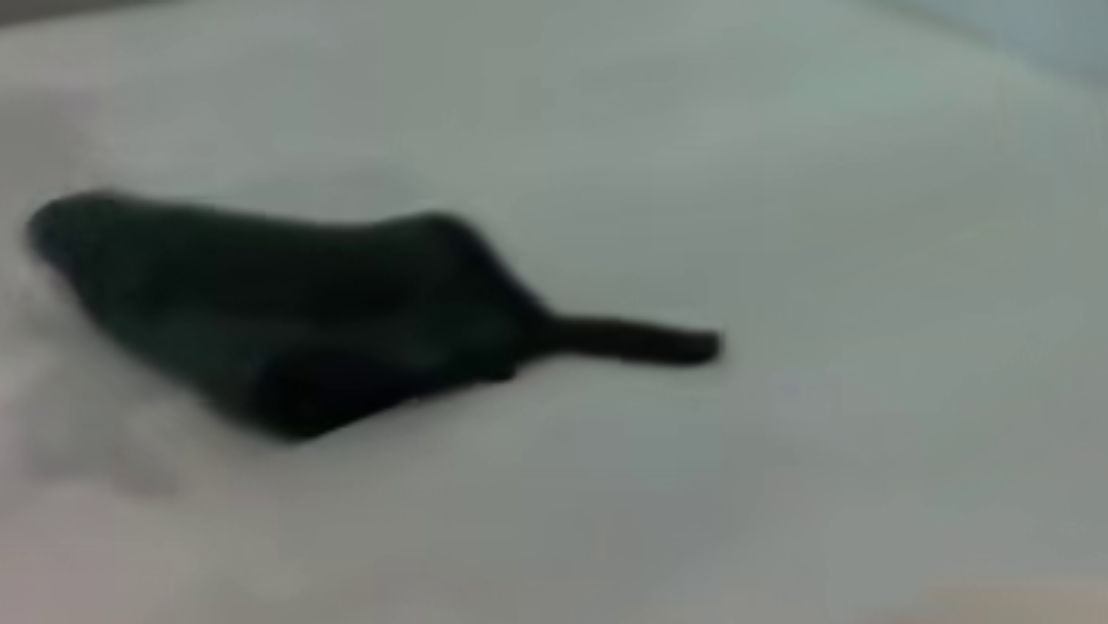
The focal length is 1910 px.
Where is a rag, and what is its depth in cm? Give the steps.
Pixel: (295, 308)
Edge pixels: (84, 307), (719, 349)
Span in the image = √((719 - 84)² + (349 - 307)²) = 636 px
Actual span ≈ 16.7 cm
Distance = focal length · actual span / span in the image = 1910 · 16.7 / 636 = 50.2 cm
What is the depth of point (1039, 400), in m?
0.482
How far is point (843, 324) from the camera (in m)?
0.524
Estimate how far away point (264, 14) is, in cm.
80.4
